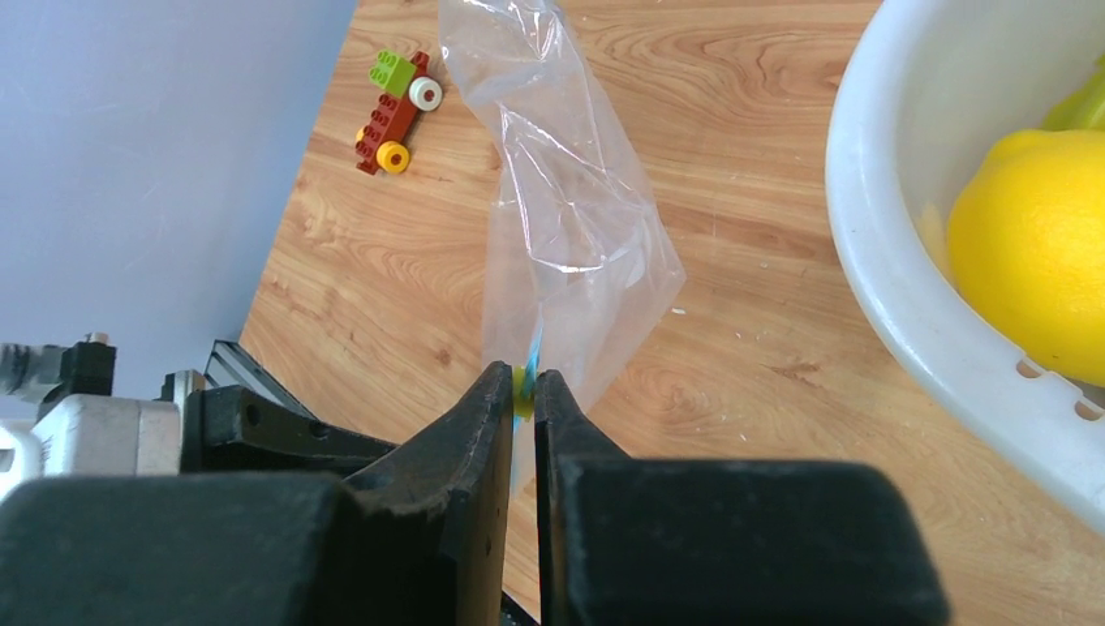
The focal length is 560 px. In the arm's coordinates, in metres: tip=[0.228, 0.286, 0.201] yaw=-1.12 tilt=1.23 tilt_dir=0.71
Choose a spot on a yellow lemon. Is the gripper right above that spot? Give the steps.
Yellow lemon: pixel (1026, 221)
Spot straight below the gripper: (749, 418)
Offset right in the image ≈ 0.117 m
Offset up in the image ≈ 0.049 m
Image right, in the arm's axes = (cos(yaw), sin(yaw)) = (cos(-1.12), sin(-1.12)) = (0.436, -0.900)
Image up, in the arm's axes = (-sin(yaw), cos(yaw)) = (0.900, 0.436)
Move = offset right * image right + offset up * image up = 0.117 * (0.436, -0.900) + 0.049 * (0.900, 0.436) = (0.095, -0.084) m
Target = tip + move = (0.228, 0.286) + (0.095, -0.084) = (0.323, 0.202) m
Distance to move = sqrt(0.095^2 + (-0.084)^2) = 0.127 m
Lined up (within 0.02 m)? 0.127 >= 0.02, so no
